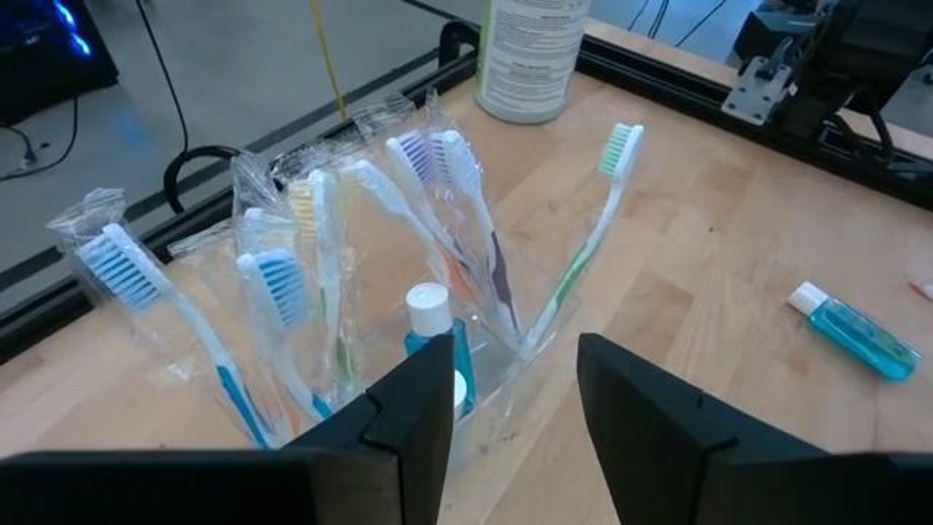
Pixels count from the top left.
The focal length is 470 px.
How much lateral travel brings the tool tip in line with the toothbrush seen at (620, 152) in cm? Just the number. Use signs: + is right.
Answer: 7
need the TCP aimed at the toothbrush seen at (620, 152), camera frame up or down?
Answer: up
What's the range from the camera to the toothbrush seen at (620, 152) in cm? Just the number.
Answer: 24
